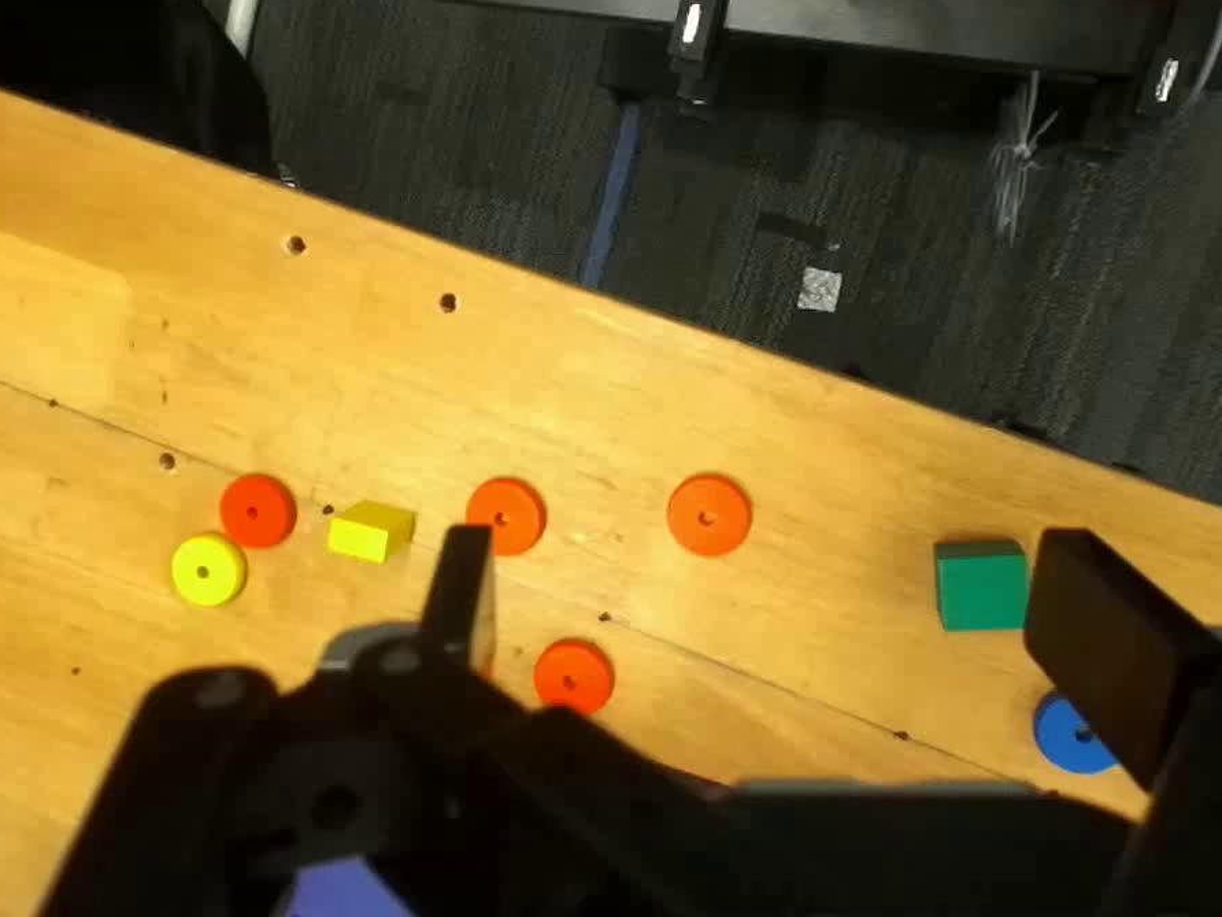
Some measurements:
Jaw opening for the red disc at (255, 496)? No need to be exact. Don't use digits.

Four centimetres

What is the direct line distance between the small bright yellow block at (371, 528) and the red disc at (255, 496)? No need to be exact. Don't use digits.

Seven centimetres

